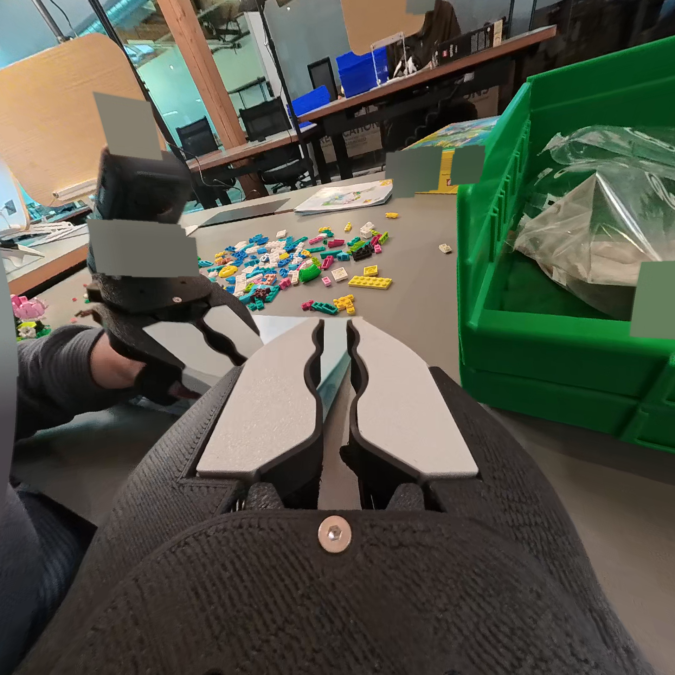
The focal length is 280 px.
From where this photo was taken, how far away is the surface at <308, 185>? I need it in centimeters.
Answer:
Roughly 307 cm.
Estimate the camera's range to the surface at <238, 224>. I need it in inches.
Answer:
26 in or so.
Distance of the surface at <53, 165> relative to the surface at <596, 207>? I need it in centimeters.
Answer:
It comes to 91 cm.
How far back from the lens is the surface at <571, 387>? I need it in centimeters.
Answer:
12 cm.
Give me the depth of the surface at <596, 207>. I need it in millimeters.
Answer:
About 145 mm from the camera.
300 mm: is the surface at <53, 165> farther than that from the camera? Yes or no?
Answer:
Yes.
